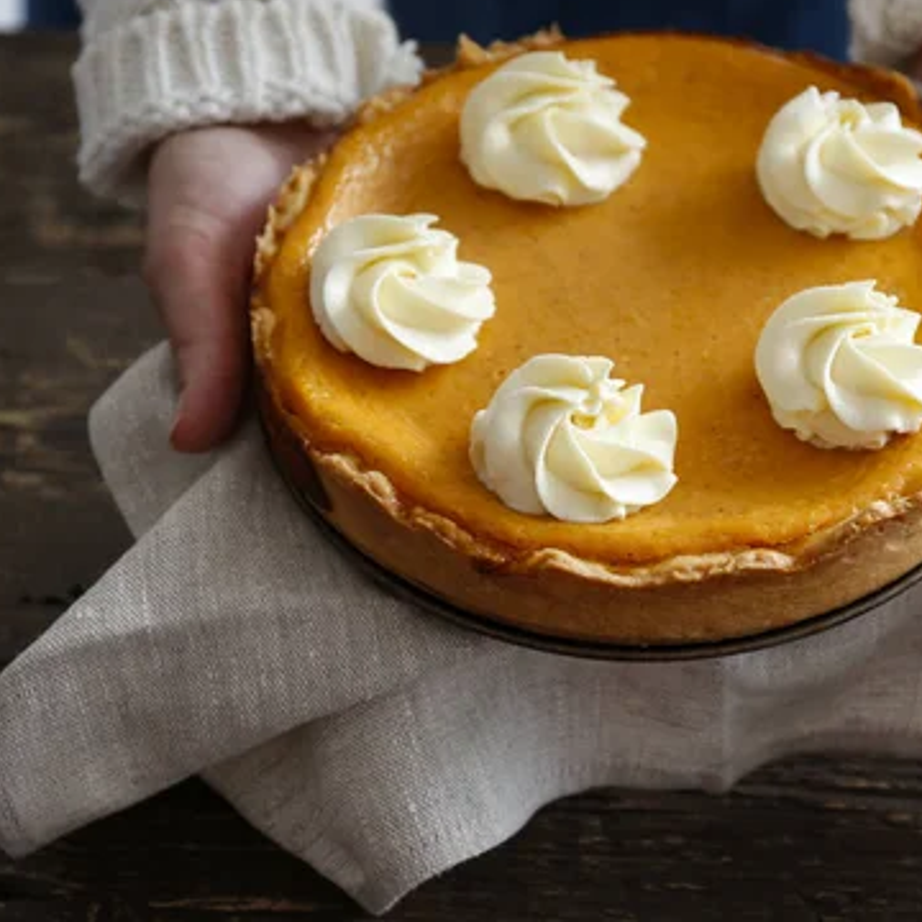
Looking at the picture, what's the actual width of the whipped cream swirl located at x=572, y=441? About 2.4 inches.
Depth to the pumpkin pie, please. About 31.3 inches.
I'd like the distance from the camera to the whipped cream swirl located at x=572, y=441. About 29.1 inches.
